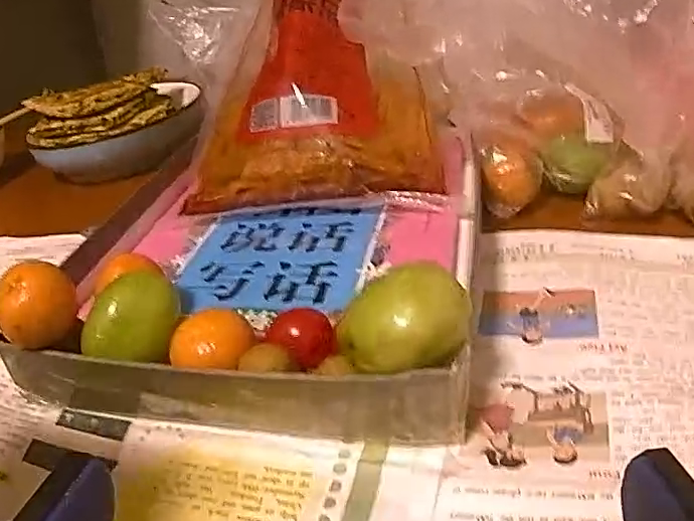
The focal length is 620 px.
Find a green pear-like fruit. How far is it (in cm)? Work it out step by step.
Location: (408, 316)
Endpoints: (337, 329), (470, 306)
Size in the image = √((470 − 337)² + (329 − 306)²) = 135 px
True size ≈ 5.0 cm
Depth = focal length × true size ÷ size in the image = 620 × 5.0 ÷ 135 = 23.0 cm
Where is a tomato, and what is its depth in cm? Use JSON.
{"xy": [303, 334], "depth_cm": 26.1}
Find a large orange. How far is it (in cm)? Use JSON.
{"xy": [213, 338], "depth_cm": 25.6}
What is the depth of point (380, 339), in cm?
21.8
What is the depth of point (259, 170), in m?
0.402
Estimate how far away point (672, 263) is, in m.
0.335
